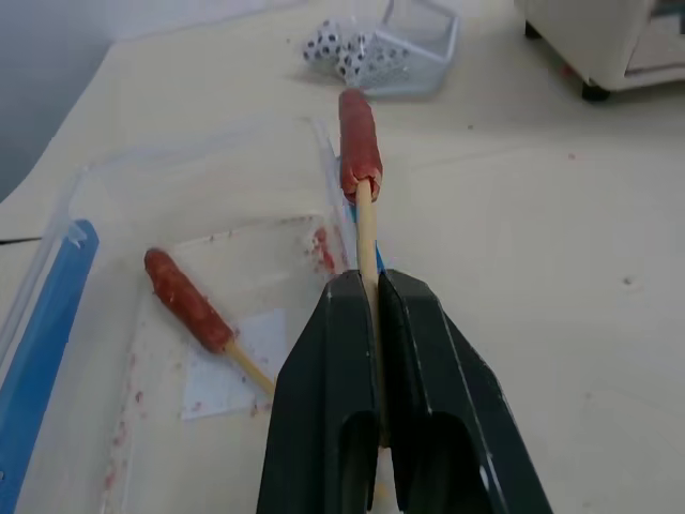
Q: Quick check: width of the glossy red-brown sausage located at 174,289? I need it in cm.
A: 1.6 cm.
